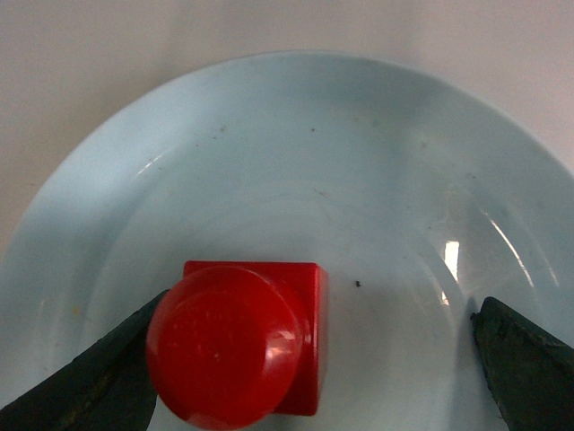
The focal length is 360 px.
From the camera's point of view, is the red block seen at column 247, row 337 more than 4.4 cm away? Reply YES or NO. YES
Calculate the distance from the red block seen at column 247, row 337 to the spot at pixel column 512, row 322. Somewhere around 6.4 cm.
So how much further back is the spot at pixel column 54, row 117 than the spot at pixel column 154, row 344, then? Approximately 7.7 cm.
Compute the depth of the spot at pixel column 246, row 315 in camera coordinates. Its depth is about 6.5 cm.
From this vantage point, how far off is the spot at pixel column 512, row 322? The camera is 8.5 cm from the spot at pixel column 512, row 322.
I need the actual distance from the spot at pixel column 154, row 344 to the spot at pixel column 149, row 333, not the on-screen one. Close to 0.3 cm.
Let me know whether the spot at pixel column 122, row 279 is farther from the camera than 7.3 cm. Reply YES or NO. YES
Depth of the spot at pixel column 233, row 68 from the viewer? I'd say 11.7 cm.
